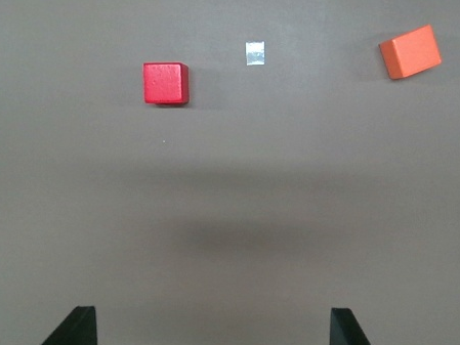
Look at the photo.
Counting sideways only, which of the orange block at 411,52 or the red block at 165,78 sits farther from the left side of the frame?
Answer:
the orange block
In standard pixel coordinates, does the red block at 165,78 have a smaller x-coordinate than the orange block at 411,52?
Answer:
yes
